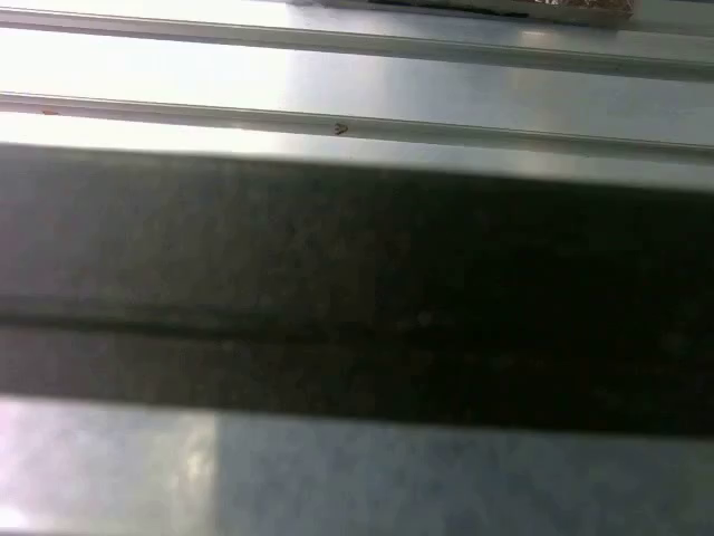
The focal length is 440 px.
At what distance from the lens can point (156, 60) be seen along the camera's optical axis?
20.2cm

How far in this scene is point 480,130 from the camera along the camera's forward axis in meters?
0.20

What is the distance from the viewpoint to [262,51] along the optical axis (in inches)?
8.04

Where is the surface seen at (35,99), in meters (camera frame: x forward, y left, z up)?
(0.200, 0.146, 0.079)

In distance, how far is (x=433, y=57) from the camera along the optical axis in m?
0.21

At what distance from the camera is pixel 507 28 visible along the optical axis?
207 millimetres

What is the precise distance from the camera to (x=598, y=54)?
207 millimetres

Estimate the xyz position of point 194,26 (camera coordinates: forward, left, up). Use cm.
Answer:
(20.3, 7.4, 11.4)

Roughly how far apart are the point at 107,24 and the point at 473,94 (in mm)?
173

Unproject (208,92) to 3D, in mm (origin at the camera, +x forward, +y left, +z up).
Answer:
(201, 67, 83)

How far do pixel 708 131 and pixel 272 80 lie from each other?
204 mm

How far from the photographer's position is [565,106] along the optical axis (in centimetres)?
20.5

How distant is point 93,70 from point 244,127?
0.243 ft

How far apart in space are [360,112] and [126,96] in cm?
10.7

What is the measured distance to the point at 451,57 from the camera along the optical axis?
8.15 inches

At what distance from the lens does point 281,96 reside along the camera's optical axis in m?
0.20

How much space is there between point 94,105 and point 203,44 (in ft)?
0.19
